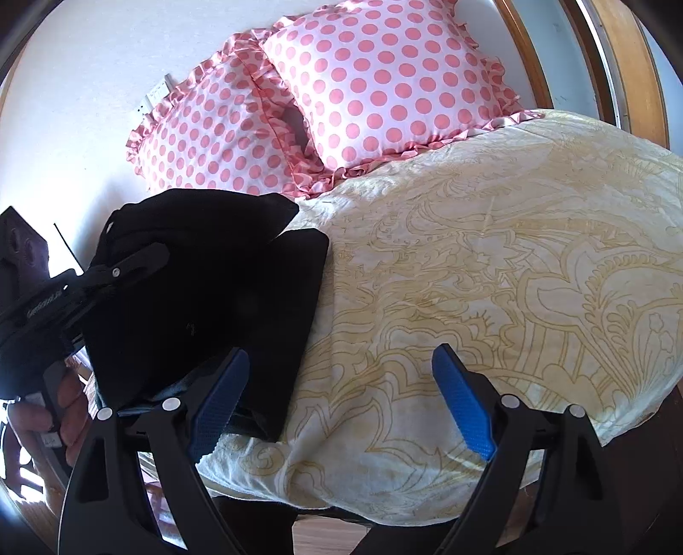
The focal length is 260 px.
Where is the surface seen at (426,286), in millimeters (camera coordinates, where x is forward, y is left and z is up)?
(158, -53, -5)

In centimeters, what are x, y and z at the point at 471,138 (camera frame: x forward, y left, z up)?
(34.9, -21.4, 23.0)

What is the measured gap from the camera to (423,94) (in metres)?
0.338

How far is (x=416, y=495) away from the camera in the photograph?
7.8 cm

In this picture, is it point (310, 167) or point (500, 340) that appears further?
point (310, 167)

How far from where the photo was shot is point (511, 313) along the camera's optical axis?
11.5 cm

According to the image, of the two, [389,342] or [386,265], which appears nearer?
[389,342]

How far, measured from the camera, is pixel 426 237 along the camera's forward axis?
0.201 meters

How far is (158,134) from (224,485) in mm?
722

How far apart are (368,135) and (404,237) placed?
28.0 centimetres

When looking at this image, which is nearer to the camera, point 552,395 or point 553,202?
point 552,395

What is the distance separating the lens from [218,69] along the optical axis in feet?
1.324

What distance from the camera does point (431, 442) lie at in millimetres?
87

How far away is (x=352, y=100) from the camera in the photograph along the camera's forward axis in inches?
14.57

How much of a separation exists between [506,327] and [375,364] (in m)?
0.070

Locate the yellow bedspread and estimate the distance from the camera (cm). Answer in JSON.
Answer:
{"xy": [491, 278], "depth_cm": 13.8}

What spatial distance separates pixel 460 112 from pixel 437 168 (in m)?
0.164

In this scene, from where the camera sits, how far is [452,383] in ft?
0.281
